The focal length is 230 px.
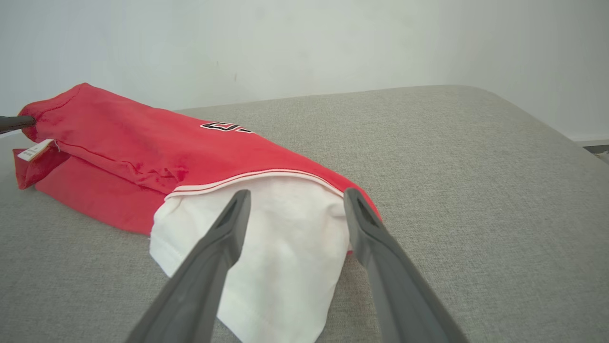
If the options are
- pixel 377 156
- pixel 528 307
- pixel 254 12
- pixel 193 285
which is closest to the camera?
pixel 193 285

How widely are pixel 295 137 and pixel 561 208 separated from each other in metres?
0.263

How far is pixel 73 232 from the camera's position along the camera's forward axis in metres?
0.206

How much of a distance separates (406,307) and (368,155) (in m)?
0.205

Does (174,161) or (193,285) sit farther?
(174,161)

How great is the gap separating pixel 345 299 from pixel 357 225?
0.087m

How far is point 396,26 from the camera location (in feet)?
1.650

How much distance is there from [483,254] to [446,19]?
22.24 inches

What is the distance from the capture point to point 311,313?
14.6 cm

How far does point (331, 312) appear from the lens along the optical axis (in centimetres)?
15.0

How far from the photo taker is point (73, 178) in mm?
237

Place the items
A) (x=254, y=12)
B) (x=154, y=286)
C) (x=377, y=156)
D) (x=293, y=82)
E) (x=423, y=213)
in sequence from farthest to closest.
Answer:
(x=293, y=82), (x=254, y=12), (x=377, y=156), (x=423, y=213), (x=154, y=286)

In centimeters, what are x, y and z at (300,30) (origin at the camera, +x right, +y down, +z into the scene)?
(-1.0, -34.8, 50.4)

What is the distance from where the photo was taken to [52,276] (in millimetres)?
179

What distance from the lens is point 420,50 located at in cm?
53.4

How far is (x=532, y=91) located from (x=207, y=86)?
85.6 centimetres

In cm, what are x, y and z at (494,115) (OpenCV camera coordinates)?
(26.3, -10.2, 31.6)

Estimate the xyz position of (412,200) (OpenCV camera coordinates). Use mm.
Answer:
(94, 10, 203)

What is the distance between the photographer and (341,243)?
0.491ft

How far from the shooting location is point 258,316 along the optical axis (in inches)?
5.76

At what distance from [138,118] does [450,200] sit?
0.319m

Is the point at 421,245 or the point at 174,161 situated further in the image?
the point at 174,161

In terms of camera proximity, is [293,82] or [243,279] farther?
[293,82]
